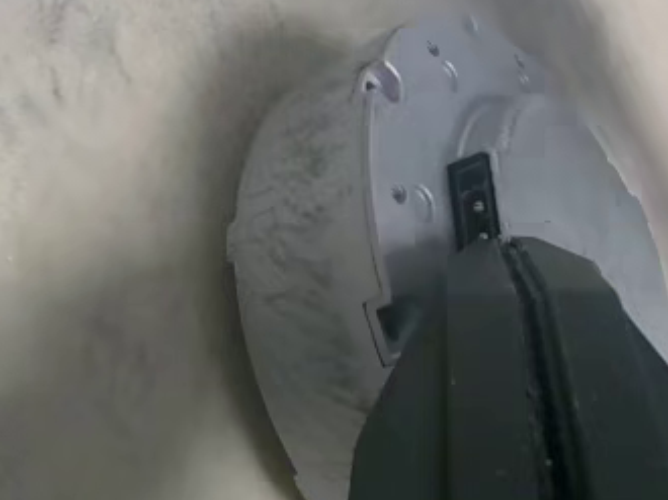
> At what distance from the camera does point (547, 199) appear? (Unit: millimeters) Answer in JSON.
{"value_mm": 131}
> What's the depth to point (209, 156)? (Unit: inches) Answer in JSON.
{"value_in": 5.0}
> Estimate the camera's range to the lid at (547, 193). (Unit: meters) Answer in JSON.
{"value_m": 0.132}
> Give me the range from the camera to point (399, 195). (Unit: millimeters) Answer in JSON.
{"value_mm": 106}
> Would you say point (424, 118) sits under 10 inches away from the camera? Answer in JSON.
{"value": true}
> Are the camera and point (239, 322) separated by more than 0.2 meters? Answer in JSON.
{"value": false}
